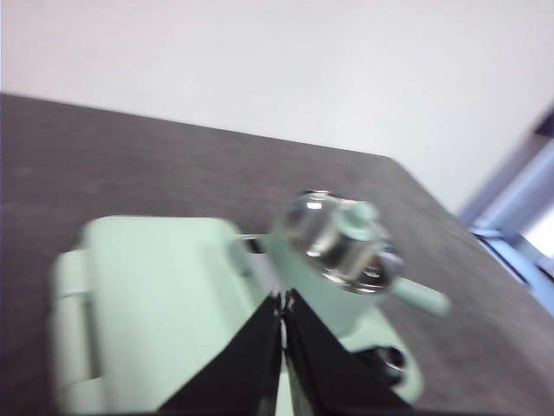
Estimate the camera's range to the spot at x=257, y=282.
Estimated at 37.4 cm.

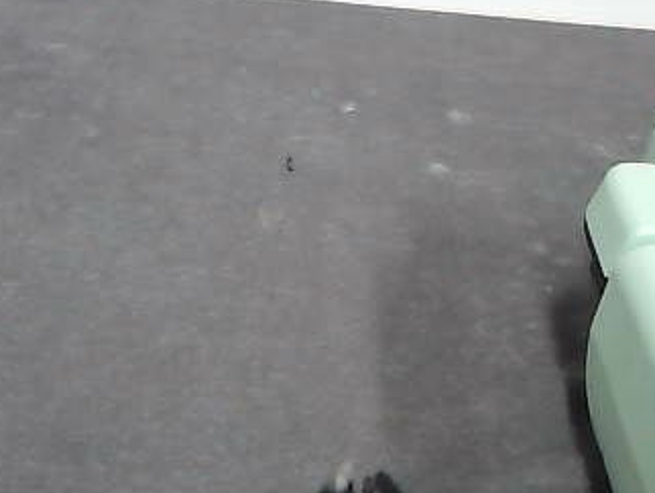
Estimate the camera's range to the spot at x=273, y=149.
Estimated at 47.5 cm.

